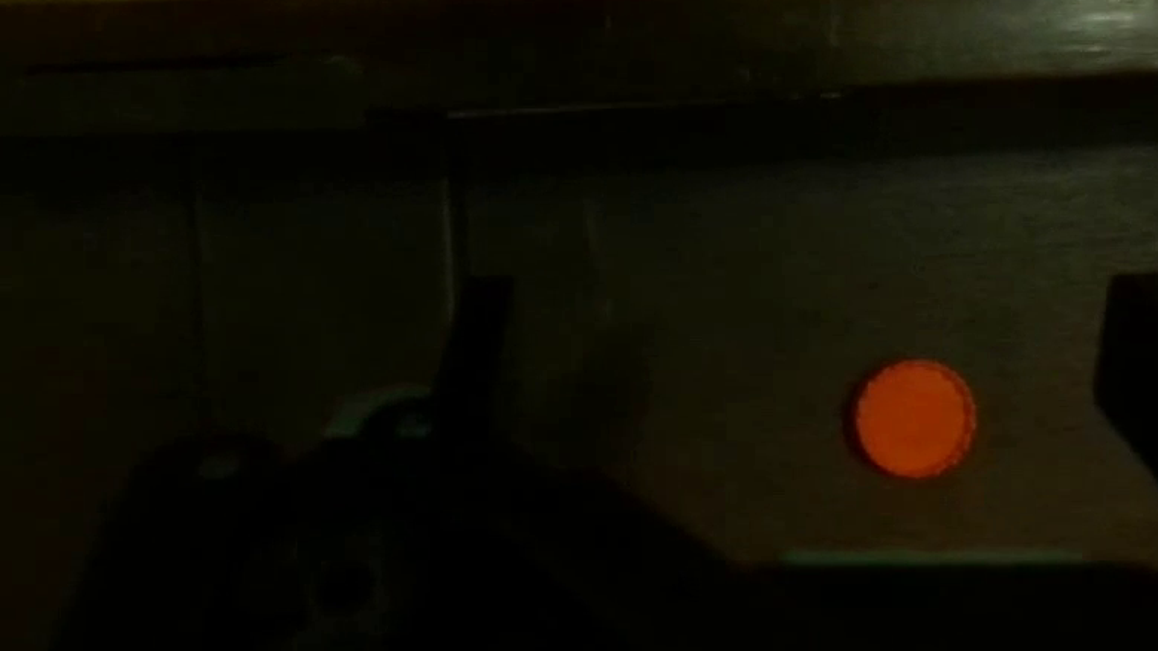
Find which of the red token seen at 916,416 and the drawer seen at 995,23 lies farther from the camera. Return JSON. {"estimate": "red token"}
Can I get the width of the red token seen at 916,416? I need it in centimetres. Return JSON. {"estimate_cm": 3.6}
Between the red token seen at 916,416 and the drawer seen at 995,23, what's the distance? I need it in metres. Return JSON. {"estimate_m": 0.136}
